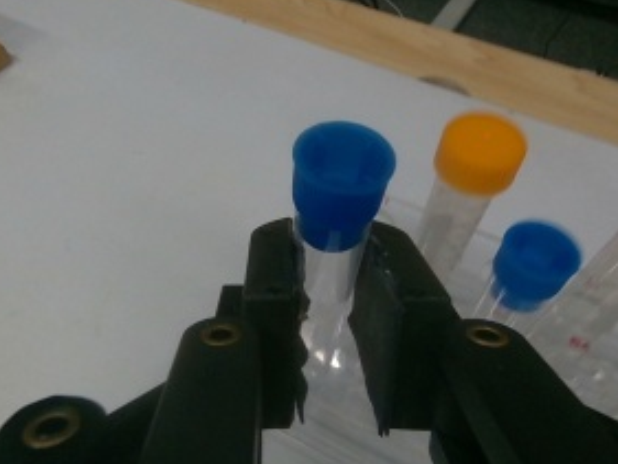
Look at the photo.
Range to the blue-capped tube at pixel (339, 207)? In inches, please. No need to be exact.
3in
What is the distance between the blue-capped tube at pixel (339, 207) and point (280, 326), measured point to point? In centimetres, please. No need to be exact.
2cm
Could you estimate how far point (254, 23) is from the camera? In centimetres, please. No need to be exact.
39cm
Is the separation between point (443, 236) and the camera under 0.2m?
Yes
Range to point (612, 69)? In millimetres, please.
1361mm
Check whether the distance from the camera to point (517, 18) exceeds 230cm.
No
